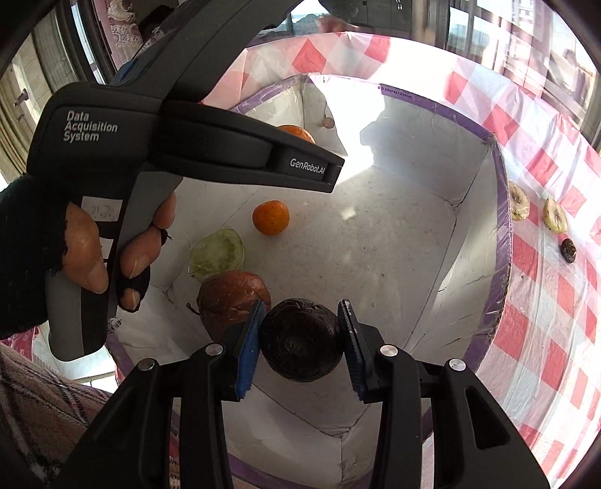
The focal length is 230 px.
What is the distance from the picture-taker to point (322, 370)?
0.094 meters

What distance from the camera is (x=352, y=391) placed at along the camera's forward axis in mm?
168

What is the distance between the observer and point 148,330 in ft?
0.501

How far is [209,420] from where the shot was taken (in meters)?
0.044

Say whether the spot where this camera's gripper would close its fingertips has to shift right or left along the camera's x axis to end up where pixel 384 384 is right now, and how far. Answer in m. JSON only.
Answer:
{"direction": "right", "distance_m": 0.025}

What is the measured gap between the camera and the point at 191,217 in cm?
22.6

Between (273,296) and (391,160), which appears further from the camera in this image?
(391,160)

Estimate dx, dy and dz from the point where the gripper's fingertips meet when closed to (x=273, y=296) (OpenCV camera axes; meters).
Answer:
(-0.029, 0.008, 0.090)

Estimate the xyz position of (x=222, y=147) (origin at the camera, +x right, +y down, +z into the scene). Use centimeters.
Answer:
(-2.1, -2.7, 5.4)

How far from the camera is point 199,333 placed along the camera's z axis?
205 millimetres

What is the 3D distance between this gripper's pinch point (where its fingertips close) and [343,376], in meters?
0.092

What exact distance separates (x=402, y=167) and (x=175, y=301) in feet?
1.029

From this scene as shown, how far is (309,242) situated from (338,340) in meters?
0.157

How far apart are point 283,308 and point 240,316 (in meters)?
0.069

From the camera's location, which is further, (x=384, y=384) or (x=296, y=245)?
(x=296, y=245)

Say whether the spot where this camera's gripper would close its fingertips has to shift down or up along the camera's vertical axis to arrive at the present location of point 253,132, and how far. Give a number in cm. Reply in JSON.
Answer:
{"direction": "up", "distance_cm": 6.9}

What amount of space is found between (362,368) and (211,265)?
174 millimetres

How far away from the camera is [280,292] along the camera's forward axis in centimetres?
22.1

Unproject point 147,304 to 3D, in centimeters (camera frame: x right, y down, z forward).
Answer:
(-14.6, 5.1, 18.0)

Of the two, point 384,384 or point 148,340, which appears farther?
point 148,340

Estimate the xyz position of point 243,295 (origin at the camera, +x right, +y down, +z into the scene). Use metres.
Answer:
(-0.043, 0.033, 0.163)

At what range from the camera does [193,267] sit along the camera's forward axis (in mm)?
207

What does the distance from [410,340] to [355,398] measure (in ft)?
0.231

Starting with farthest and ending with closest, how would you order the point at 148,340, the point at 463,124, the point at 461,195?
the point at 461,195 > the point at 463,124 > the point at 148,340

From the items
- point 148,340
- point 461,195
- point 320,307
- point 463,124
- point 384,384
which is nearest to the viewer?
point 384,384

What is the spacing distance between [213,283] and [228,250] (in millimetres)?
47

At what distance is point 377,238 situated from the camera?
0.781ft
